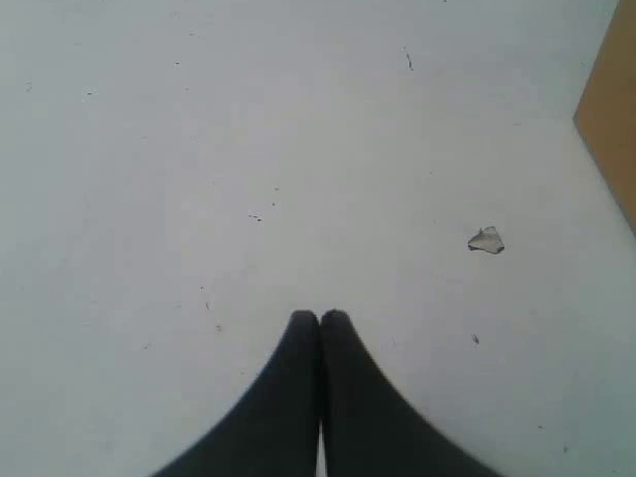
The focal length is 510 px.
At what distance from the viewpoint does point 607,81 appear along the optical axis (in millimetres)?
324

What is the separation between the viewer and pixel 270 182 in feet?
1.147

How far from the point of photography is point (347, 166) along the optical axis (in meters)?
0.361

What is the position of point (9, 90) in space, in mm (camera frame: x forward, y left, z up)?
(434, 265, 128)

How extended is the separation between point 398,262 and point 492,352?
0.071 m

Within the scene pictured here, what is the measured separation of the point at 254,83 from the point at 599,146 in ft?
0.893

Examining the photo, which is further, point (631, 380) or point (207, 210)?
point (207, 210)

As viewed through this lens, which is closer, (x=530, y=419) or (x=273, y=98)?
(x=530, y=419)

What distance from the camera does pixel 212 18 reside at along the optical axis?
0.533 metres

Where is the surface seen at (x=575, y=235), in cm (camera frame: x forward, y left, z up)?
(31.3, -15.5, 0.2)

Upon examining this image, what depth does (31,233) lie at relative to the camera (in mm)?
318

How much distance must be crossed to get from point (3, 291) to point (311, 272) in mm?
172

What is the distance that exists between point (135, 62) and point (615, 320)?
0.431 m

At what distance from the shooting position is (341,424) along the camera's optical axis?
0.074m

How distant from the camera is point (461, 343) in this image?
263mm

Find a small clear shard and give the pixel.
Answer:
[487,240]

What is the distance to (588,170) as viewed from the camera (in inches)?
13.88
